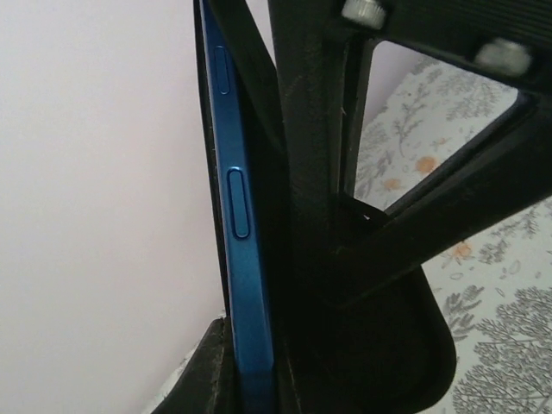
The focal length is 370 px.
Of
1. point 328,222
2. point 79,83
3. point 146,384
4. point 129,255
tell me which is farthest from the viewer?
point 146,384

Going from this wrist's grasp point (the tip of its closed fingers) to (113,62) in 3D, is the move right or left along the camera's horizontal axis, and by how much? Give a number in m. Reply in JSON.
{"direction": "left", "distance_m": 0.137}

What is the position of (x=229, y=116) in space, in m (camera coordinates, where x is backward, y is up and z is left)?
(-0.091, 0.022, 0.011)

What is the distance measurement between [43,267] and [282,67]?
14.11 inches

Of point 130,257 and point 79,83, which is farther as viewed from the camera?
point 130,257

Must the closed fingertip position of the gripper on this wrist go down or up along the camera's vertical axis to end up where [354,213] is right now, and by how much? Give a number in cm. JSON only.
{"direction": "up", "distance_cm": 3.3}

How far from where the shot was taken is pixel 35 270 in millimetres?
335

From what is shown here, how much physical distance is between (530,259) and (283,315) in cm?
25.6

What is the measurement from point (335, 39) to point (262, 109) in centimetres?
2.8

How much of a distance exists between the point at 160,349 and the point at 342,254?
414 mm

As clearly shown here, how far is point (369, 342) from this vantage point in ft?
0.30

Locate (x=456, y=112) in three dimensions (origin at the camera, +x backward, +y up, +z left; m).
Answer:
(-0.395, 0.097, -0.184)

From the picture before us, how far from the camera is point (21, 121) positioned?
29.3 cm

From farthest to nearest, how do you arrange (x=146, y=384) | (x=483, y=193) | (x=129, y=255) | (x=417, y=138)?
1. (x=146, y=384)
2. (x=417, y=138)
3. (x=129, y=255)
4. (x=483, y=193)

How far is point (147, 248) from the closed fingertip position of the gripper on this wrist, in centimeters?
31.9

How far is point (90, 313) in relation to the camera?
375mm

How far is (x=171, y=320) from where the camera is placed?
42.9 cm

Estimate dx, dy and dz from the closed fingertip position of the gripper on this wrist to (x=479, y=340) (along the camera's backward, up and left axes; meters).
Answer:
(-0.169, -0.057, -0.144)

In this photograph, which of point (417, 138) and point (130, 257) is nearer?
point (130, 257)

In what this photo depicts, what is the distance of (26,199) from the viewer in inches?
12.31

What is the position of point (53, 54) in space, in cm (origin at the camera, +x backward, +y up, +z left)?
(-29.1, 12.5, 18.3)

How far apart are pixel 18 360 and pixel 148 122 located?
27.2cm

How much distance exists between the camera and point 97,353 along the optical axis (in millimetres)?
393

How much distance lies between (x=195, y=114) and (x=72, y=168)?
12.6cm

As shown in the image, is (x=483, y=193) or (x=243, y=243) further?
(x=243, y=243)

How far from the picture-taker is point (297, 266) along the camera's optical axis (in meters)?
0.09

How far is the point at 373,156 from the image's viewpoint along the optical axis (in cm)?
43.8
